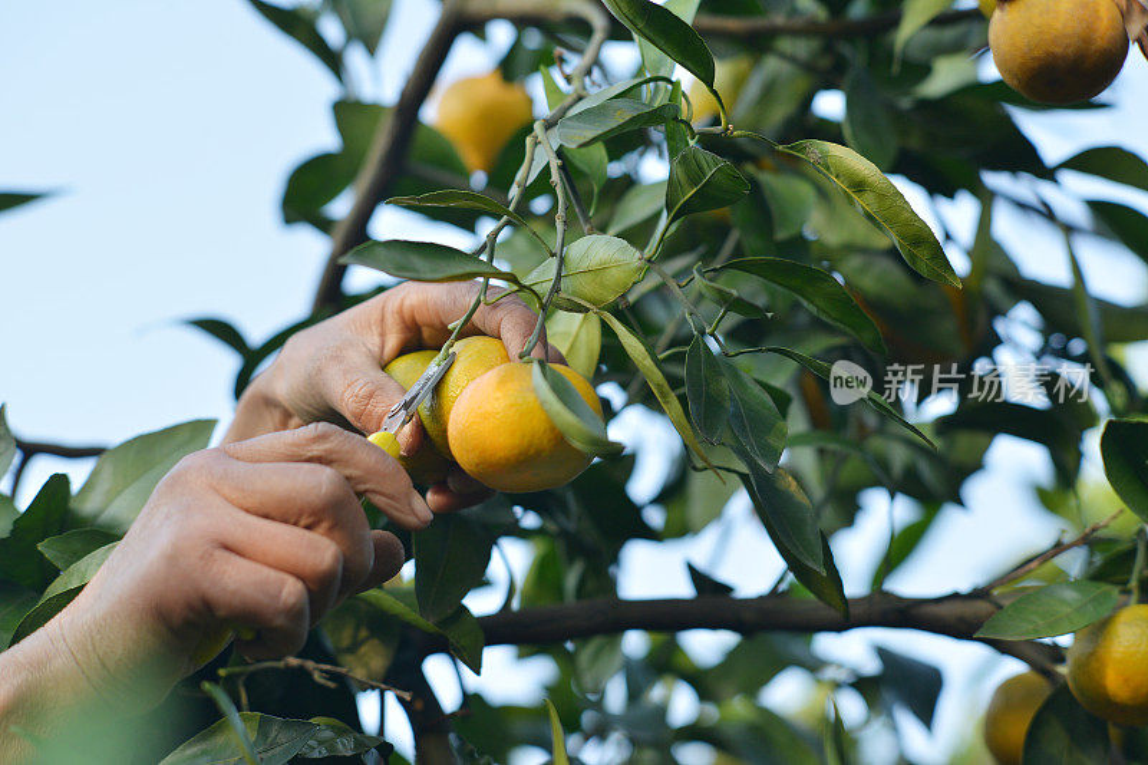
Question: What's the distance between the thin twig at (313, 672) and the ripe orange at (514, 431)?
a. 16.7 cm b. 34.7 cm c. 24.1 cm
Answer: a.

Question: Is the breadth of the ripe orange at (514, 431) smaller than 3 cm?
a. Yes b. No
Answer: b.

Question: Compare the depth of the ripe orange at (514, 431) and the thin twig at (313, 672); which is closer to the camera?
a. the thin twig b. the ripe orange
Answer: b.

